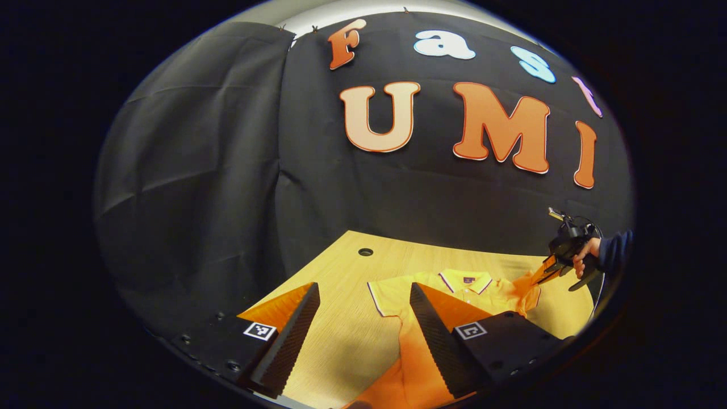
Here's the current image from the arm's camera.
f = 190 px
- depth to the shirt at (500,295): 34.1cm.
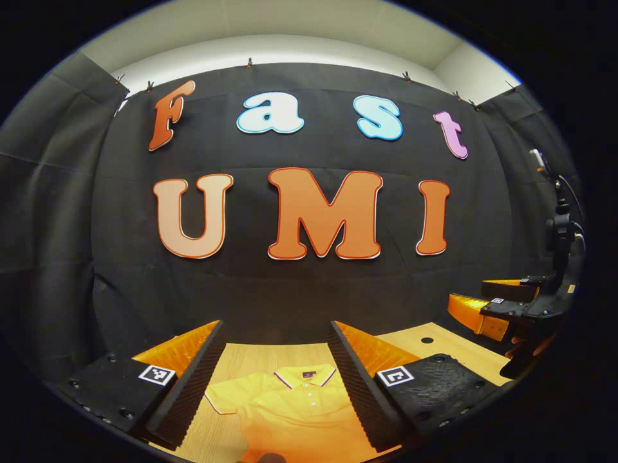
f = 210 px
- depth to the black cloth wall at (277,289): 65.4cm.
